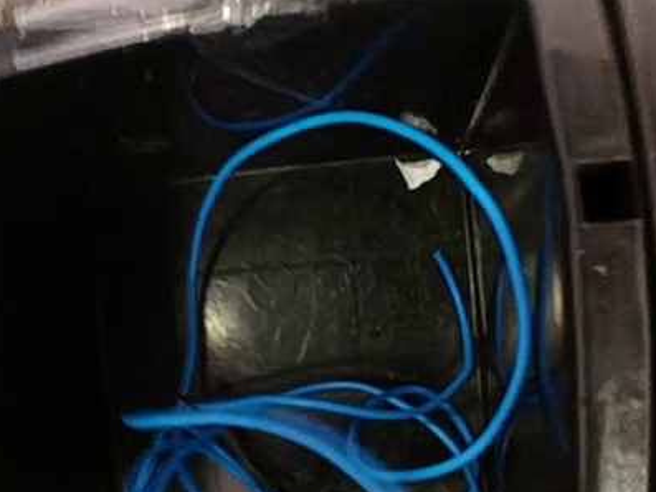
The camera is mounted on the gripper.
Looking through the camera, the point at (356, 439) is about 13.4 cm away.
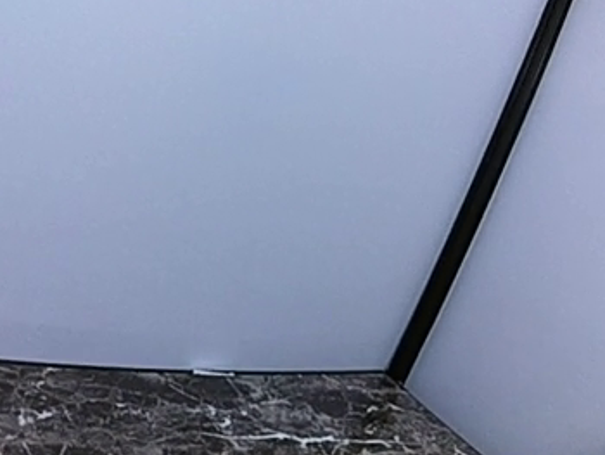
Looking through the camera, the point at (222, 281) is about 77.0 cm away.
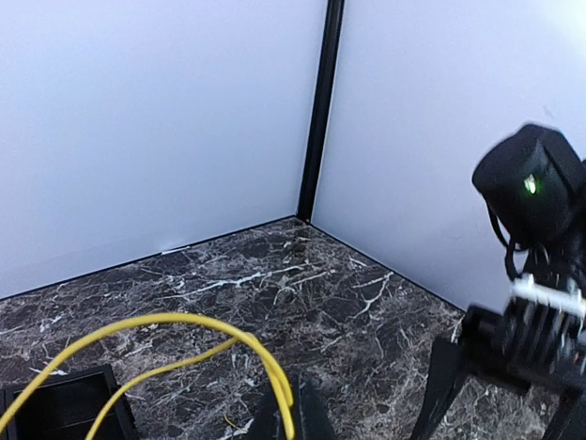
Looking through the camera, the black corner post near (319, 107) is about 75.8 cm away.
